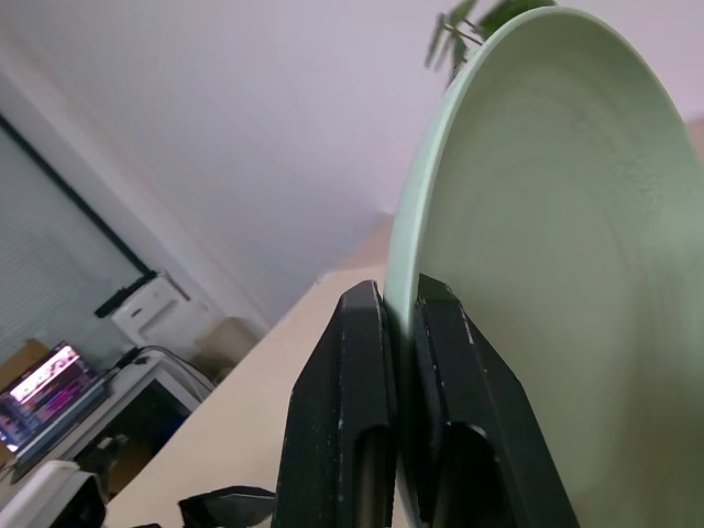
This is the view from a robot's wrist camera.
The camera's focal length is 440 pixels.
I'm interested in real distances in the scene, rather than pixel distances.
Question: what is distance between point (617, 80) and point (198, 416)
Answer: Approximately 72.7 cm.

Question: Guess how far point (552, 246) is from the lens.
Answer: Approximately 14.6 cm.

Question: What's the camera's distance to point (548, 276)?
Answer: Approximately 14.3 cm.

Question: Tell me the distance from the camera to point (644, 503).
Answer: Approximately 13.8 cm.

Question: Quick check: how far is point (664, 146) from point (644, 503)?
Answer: Approximately 13.1 cm.

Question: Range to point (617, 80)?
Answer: Approximately 15.1 cm.

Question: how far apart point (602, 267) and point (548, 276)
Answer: Approximately 3.6 cm.

